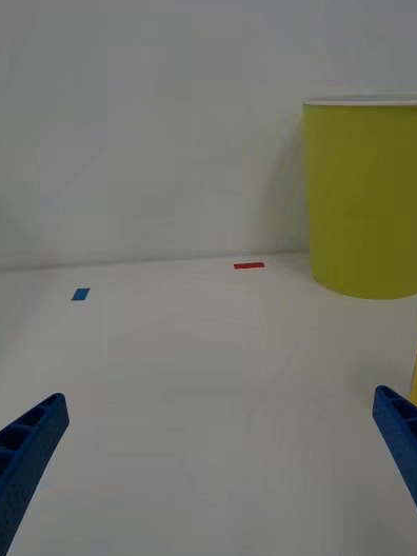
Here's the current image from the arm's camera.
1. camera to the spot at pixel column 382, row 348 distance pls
Approximately 0.420 meters.
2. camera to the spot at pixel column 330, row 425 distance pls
Approximately 0.328 meters.
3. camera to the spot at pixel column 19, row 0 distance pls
Approximately 0.504 meters.
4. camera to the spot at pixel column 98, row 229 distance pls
Approximately 0.639 meters.
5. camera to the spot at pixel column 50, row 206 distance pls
Approximately 0.622 meters.
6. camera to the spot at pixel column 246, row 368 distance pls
Approximately 0.407 meters.
